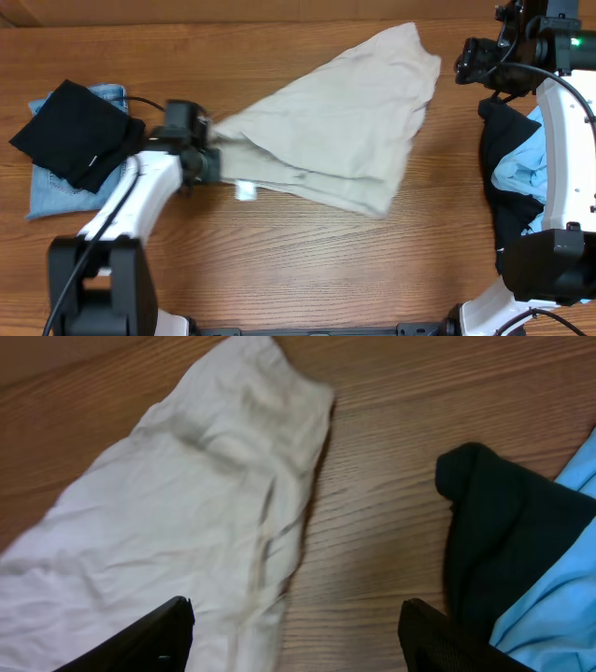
Q: How far apart, point to point, are the shorts @ (187, 523) and the surface at (289, 533)? (in m) Number only.
A: 0.126
Q: Work out how far the shorts @ (187, 523) is from the camera's viewpoint. (in m) Number only.
A: 0.359
Q: Find the depth of the surface at (425, 628). (in m) Number only.
A: 0.077
Q: Could you tell me how far apart the surface at (450, 399) and the surface at (86, 420) really are? (in m) Number only.
A: 0.469
Q: How far into the scene is the surface at (373, 476), counting from the camera? (in m) Number only.
A: 0.335
Q: What's the depth of the surface at (86, 420) in this frame? (in m) Number only.
A: 0.418
Q: Guess how far the surface at (456, 491) is from the lens. (in m) Number only.
A: 0.306
Q: Let me know the depth of the surface at (567, 591). (in m) Number only.
A: 0.259
